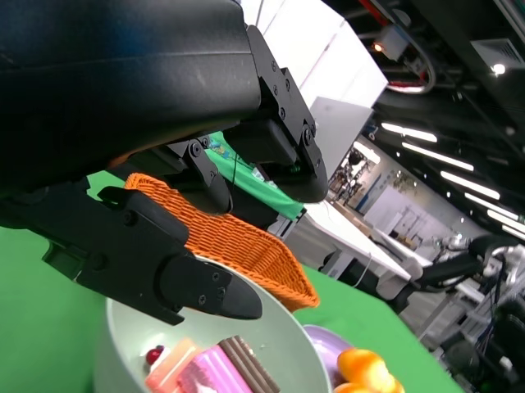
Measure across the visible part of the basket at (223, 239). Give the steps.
Actual span ≈ 31.3 cm
Edges: (127, 181), (318, 295)
Apparent span = √((318 - 127)² + (295 - 181)²) = 222 px
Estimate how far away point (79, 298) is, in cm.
31.3
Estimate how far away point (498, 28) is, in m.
3.28
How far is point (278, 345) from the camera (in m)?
0.34
